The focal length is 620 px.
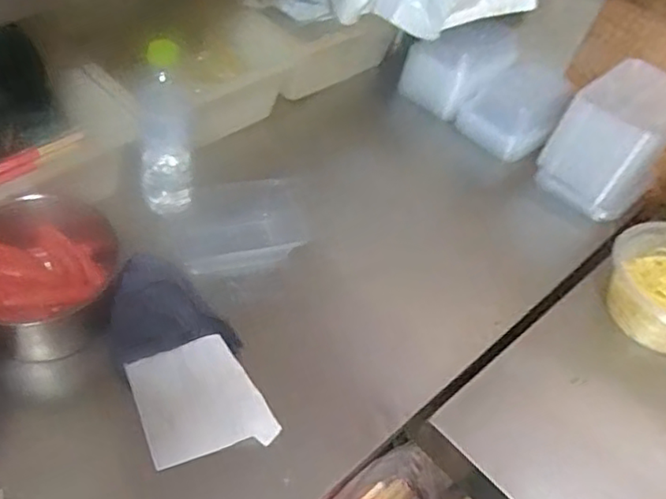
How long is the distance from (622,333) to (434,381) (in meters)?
0.250

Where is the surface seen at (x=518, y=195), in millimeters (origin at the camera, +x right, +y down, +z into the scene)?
(278, -83, 1017)

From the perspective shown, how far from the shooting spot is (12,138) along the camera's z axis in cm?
73.3

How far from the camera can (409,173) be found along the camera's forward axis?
3.326 feet

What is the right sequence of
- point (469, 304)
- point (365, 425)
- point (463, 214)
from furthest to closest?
point (463, 214)
point (469, 304)
point (365, 425)

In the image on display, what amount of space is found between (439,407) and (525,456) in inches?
3.73

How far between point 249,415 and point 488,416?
0.258m

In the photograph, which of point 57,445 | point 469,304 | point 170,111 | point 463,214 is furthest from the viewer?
point 463,214

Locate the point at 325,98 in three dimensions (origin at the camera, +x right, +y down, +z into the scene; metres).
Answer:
(-0.017, -0.241, 1.010)

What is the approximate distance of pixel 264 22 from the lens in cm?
96.5

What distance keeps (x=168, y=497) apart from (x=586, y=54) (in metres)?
0.901

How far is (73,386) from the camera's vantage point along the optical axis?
0.606 meters

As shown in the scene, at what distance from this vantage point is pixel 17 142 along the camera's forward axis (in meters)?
0.741

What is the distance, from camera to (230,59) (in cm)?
96.5

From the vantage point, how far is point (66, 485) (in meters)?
0.560

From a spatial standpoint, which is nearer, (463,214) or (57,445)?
(57,445)

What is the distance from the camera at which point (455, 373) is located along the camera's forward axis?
0.731 meters

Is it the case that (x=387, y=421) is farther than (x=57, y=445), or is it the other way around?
(x=387, y=421)

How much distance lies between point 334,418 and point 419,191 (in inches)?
18.37

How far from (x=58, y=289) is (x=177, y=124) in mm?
240

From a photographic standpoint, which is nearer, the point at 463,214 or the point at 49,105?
the point at 49,105

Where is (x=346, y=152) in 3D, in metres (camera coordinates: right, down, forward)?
(0.015, -0.151, 0.996)

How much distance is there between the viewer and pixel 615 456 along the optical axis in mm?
708
